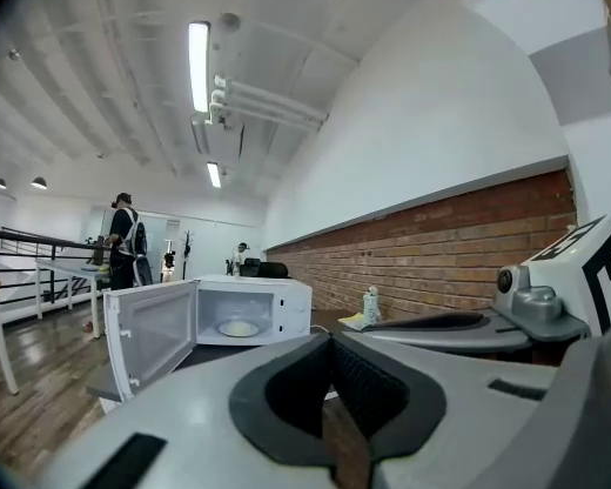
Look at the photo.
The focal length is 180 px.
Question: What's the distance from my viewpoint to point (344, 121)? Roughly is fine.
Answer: 56 in

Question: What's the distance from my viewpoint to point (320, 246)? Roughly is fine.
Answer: 74 in

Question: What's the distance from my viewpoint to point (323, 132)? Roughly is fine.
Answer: 74 in

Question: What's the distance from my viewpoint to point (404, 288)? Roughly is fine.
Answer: 34 in

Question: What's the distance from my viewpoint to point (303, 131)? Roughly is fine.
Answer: 99 in

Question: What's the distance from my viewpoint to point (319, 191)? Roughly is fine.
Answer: 70 in

